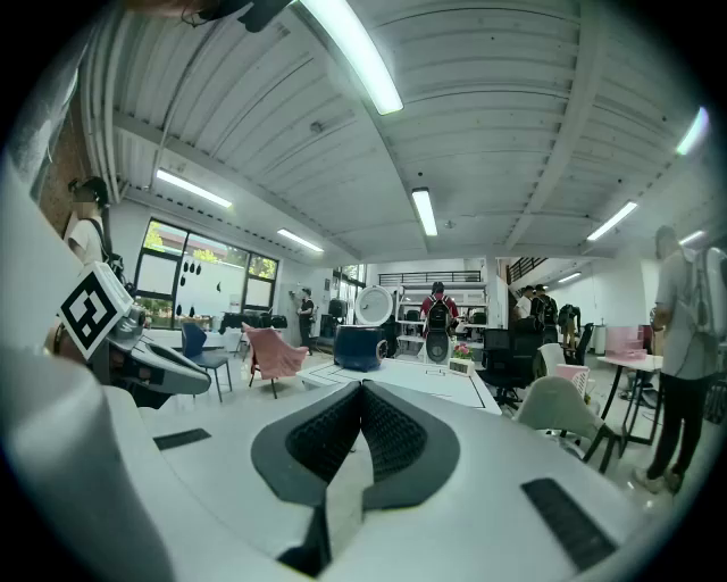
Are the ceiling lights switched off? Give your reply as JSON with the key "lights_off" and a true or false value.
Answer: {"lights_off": false}
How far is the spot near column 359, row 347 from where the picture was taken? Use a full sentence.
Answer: The spot near column 359, row 347 lies at roughly 2.7 ft from the camera.
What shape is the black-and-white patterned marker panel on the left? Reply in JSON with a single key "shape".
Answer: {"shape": "square"}
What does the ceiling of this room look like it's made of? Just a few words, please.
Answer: White-painted corrugated metal
